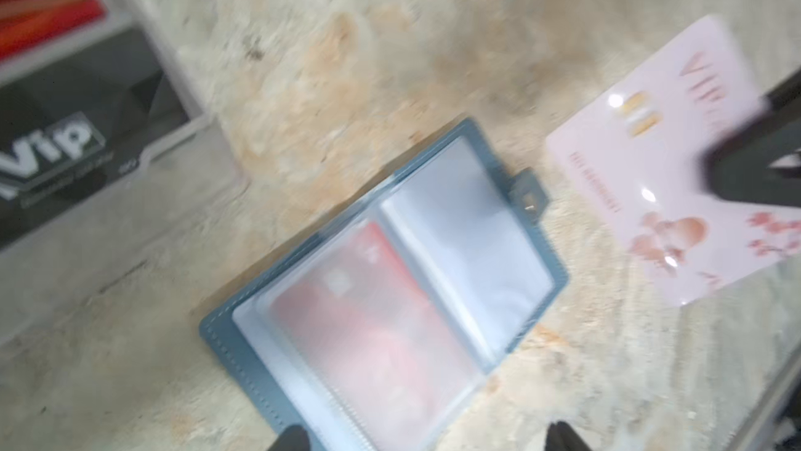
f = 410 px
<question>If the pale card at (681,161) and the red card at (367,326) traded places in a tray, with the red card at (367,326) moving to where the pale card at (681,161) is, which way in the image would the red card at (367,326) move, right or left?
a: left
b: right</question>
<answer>b: right</answer>
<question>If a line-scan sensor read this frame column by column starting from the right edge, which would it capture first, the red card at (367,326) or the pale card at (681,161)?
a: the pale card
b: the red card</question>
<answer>a: the pale card</answer>
